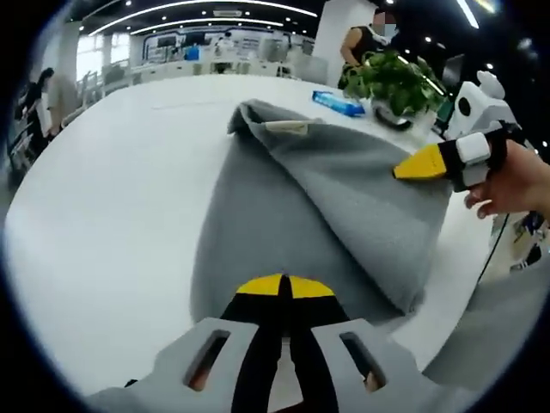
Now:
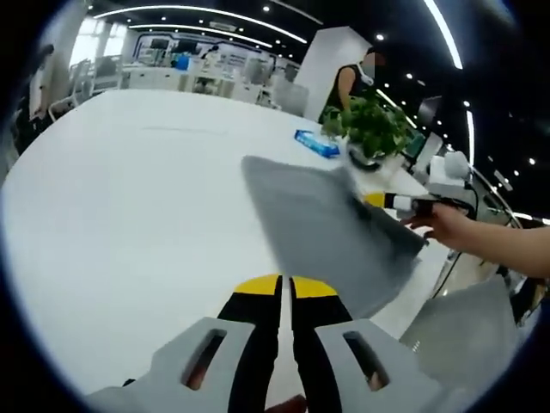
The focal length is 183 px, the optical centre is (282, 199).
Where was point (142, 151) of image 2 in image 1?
[136, 131]
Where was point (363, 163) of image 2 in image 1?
[392, 122]
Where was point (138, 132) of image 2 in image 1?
[137, 116]
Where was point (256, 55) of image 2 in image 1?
[269, 36]
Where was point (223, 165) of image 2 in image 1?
[221, 128]
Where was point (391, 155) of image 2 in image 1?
[422, 110]
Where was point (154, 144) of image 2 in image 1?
[150, 122]
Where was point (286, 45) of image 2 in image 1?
[297, 21]
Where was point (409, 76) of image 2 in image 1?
[428, 39]
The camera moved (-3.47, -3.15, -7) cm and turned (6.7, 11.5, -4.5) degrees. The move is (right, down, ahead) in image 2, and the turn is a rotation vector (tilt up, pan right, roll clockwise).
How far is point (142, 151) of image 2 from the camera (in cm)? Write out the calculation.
Same point in image 1: (136, 131)
Lens distortion: too large to triangulate
Estimated depth ≈ 26.9 cm
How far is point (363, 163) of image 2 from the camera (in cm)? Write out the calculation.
Same point in image 1: (392, 122)
Lens distortion: too large to triangulate
Estimated depth ≈ 68.4 cm
